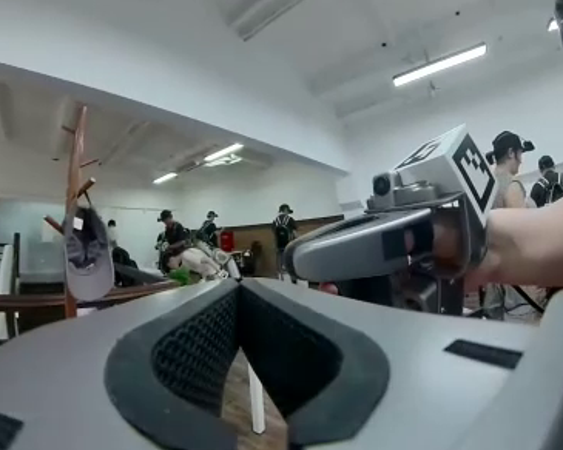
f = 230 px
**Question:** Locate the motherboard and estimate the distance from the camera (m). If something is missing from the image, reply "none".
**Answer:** none

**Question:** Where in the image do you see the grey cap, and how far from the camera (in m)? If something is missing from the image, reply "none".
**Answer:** (87, 251), 0.55m

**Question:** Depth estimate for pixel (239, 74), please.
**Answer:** 1.96m.

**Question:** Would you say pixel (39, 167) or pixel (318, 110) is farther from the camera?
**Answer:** Pixel (39, 167).

